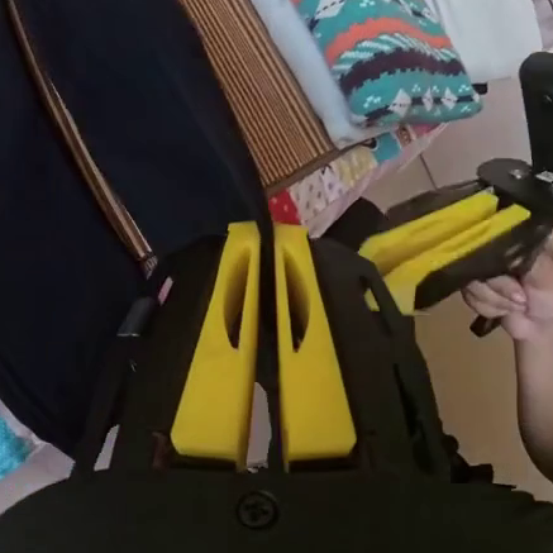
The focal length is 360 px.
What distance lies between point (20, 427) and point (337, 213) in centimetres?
47.4

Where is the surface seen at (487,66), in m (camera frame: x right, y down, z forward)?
(0.394, -0.375, 0.514)

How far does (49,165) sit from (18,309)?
4.37 inches

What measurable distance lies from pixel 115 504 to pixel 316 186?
468mm

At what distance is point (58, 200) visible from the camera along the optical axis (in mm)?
239

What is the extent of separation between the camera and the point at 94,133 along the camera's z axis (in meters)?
0.243

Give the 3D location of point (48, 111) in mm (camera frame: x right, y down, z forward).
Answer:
(-183, -126, 230)

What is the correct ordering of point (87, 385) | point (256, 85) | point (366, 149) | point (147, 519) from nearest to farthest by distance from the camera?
1. point (147, 519)
2. point (87, 385)
3. point (256, 85)
4. point (366, 149)

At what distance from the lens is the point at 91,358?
251 mm

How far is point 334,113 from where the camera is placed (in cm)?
48.7

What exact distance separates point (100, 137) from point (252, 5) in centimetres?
39.4

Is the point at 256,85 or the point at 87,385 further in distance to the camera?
the point at 256,85

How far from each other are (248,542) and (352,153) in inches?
22.72

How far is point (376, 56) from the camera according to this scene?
1.269 feet

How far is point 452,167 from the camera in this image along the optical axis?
7.645 feet

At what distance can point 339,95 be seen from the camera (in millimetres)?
472

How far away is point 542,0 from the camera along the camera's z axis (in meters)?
1.302

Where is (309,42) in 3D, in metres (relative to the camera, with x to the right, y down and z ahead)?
(0.049, -0.343, 0.453)

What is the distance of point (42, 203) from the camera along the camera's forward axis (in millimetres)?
230

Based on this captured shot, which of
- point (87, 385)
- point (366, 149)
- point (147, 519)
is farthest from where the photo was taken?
point (366, 149)

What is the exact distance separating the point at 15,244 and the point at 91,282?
0.065m

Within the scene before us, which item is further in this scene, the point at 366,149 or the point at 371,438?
the point at 366,149
